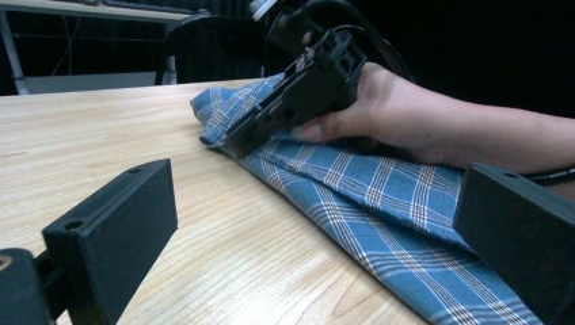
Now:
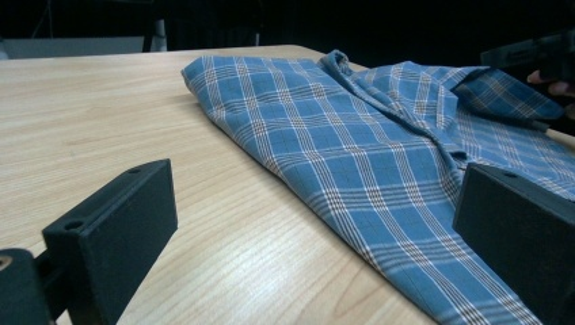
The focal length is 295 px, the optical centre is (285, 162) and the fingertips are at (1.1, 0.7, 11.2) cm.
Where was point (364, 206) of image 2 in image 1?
[360, 219]
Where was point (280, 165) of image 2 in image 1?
[282, 181]
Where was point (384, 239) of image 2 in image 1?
[379, 247]
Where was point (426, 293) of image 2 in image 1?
[419, 295]
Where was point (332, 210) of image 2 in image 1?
[331, 220]
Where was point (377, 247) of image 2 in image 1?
[373, 253]
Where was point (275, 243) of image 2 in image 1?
[279, 252]
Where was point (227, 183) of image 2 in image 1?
[233, 200]
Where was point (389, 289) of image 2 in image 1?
[385, 292]
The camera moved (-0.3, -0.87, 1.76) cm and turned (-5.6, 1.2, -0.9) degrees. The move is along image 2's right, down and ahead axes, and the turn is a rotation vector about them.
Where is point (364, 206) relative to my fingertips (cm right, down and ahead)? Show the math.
Same point in image 1: (360, 219)
Lens distortion: small
Without the rotation = (360, 219) rotated by (5.6, -1.2, 0.9) degrees = (352, 190)
Disparity in y = 190 - 206 = -16 px
Pixels from centre = 190 - 162 = 28 px
Depth = (focal length * move down - pixels from centre * move ahead) / disparity = (295 * (-0.87) - 28 * 1.76) / (-16) = (-256.65 - 49.28) / (-16) = -305.93 / (-16) = 19.1 cm
Right of the camera = (x - centre x) * depth / focal length = (364 - 285) * 19.1 / 295 = 5.1 cm
Down from the camera = (y - centre y) * depth / focal length = (206 - 162) * 19.1 / 295 = 2.8 cm
Offset = (right, down, depth) - fingertips = (5.1, 2.8, 19.1) - (1.1, 0.7, 11.2) = (4.0, 2.1, 7.9) cm
Between the fingers? no
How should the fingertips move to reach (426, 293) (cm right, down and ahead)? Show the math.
Same point in image 1: (419, 295)
Lens distortion: small
Without the rotation = (419, 295) rotated by (5.6, -1.2, 0.9) degrees = (405, 263)
Disparity in y = 263 - 293 = -30 px
Pixels from centre = 263 - 162 = 101 px
Depth = (focal length * move down - pixels from centre * move ahead) / disparity = (295 * (-0.87) - 101 * 1.76) / (-30) = (-256.65 - 177.76) / (-30) = -434.41 / (-30) = 14.5 cm
Right of the camera = (x - centre x) * depth / focal length = (426 - 285) * 14.5 / 295 = 6.9 cm
Down from the camera = (y - centre y) * depth / focal length = (293 - 162) * 14.5 / 295 = 6.4 cm
Offset = (right, down, depth) - fingertips = (6.9, 6.4, 14.5) - (1.1, 0.7, 11.2) = (5.8, 5.7, 3.3) cm
Between the fingers? no
